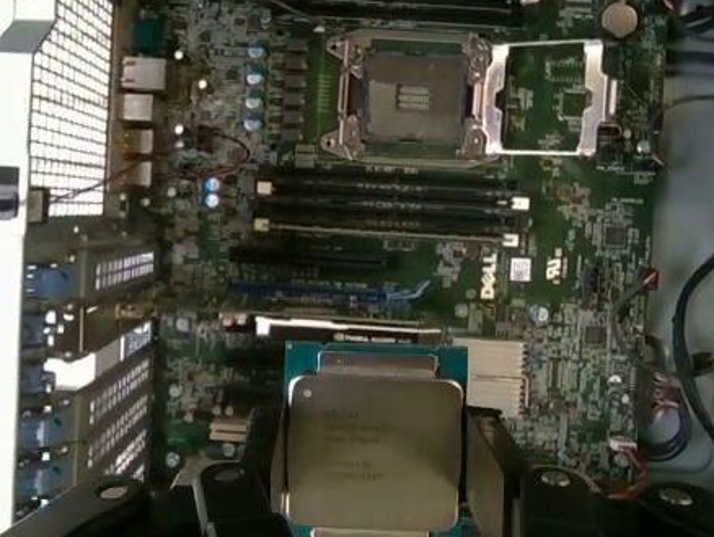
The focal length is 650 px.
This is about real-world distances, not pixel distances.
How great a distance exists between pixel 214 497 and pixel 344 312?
21.7 cm

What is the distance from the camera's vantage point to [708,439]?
1.293 ft

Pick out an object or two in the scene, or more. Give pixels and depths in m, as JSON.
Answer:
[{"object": "cpu", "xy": [369, 448], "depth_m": 0.162}]

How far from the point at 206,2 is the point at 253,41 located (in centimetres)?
3.6

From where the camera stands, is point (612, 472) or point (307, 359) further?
point (612, 472)

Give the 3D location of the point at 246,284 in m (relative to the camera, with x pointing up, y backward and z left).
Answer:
(-0.009, -0.377, 0.065)

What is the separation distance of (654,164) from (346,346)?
27.4 cm

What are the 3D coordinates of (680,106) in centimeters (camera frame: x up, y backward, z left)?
(9.7, -39.0, -19.4)

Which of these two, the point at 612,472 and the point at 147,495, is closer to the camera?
the point at 147,495

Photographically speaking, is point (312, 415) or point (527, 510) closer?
point (527, 510)

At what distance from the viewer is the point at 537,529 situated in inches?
3.85

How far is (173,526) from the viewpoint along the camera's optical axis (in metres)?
0.104

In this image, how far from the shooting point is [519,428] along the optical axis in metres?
0.389

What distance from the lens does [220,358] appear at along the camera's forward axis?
0.381 metres

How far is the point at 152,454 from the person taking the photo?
15.09 inches

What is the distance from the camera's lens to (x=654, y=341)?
0.403 meters

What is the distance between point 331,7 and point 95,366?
232 millimetres

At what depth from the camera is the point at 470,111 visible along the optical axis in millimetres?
368
